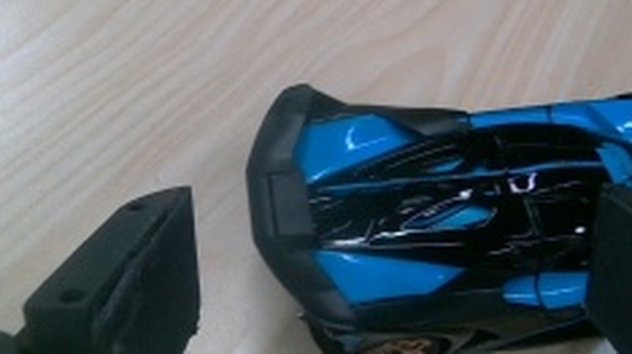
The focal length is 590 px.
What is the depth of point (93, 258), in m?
0.073
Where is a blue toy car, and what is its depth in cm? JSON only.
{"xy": [422, 206], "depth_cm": 13.9}
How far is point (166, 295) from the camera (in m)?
0.084
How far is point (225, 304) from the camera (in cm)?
15.0
